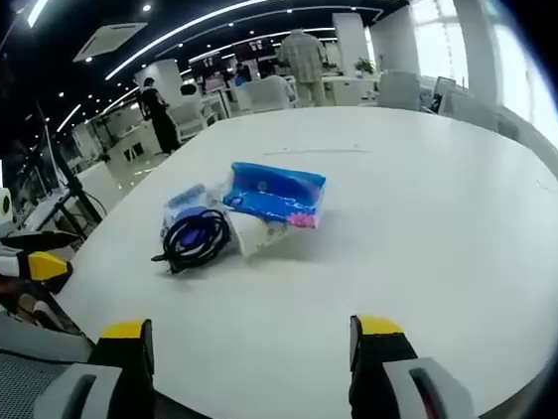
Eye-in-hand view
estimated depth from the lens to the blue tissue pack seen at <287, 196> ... 27cm
